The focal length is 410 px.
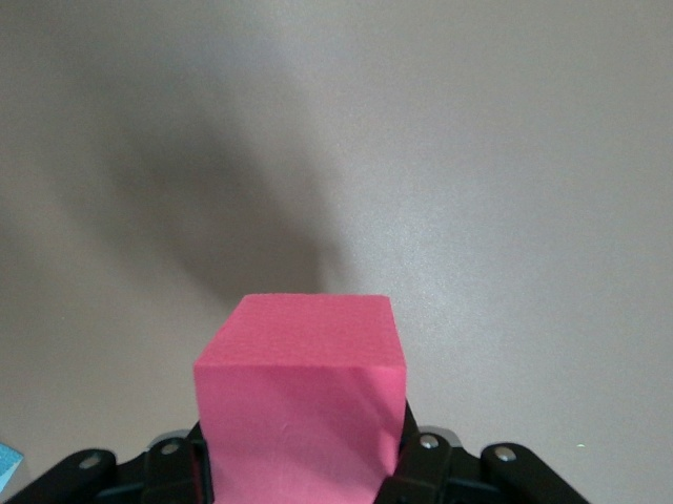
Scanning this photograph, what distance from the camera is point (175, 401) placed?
0.260 m

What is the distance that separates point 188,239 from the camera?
24.4 centimetres

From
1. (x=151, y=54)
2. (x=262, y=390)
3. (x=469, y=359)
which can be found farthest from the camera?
(x=469, y=359)

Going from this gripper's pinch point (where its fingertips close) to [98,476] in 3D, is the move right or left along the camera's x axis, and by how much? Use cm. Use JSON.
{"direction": "left", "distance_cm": 4.9}

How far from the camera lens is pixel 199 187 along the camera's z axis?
24.0 cm

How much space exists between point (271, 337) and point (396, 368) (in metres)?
0.040

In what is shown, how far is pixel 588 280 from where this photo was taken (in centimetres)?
25.7

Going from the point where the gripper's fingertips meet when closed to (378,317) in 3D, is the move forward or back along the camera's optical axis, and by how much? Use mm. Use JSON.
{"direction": "back", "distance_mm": 21}

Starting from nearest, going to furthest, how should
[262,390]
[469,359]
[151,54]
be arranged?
[262,390] < [151,54] < [469,359]

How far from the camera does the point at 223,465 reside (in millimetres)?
118

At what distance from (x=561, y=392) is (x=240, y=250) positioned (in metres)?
0.229

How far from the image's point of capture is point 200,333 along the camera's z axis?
0.832 ft

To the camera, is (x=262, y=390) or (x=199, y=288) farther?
(x=199, y=288)

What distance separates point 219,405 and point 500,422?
0.222m

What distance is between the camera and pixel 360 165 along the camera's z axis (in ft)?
0.792

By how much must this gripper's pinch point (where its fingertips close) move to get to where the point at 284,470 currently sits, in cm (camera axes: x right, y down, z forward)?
(-0.5, 0.3, -4.7)

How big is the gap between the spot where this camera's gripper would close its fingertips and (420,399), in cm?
12.5

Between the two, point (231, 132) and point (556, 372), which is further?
point (556, 372)

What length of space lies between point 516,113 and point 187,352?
0.248 meters

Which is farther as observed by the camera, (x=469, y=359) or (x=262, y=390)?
(x=469, y=359)

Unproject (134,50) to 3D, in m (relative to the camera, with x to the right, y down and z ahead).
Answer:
(-0.115, -0.114, 0.227)

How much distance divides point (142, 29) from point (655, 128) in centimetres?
30.6

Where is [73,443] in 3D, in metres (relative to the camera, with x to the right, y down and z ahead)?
(-0.173, 0.124, 0.262)

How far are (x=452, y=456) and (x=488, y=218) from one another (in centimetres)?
17.0

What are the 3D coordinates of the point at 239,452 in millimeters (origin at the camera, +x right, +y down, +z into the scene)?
(-29, 57, 116)

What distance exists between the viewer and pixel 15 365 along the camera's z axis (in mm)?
253

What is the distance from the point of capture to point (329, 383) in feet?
0.362
